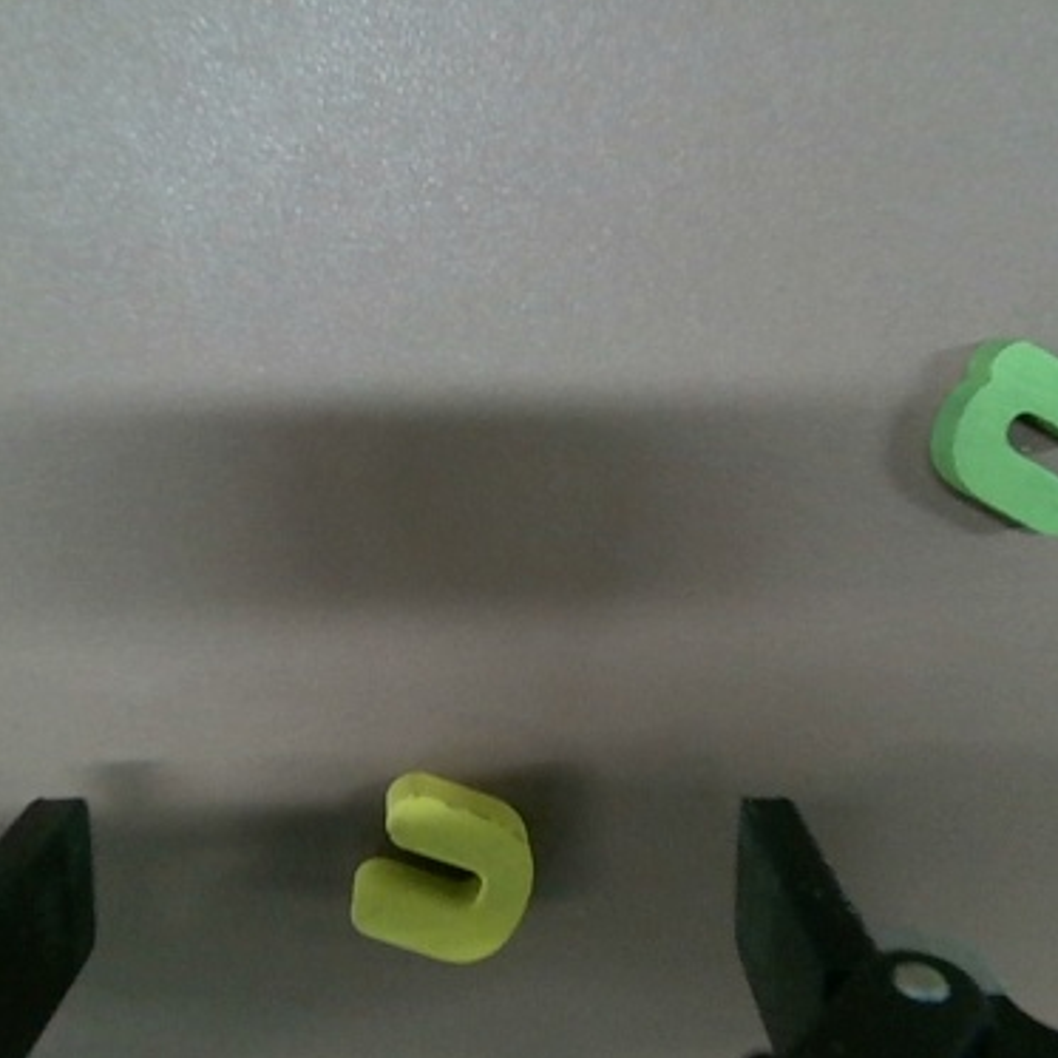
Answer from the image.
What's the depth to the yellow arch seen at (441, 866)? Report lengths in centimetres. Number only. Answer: 16.6
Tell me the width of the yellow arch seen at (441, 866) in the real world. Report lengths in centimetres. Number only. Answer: 2.3
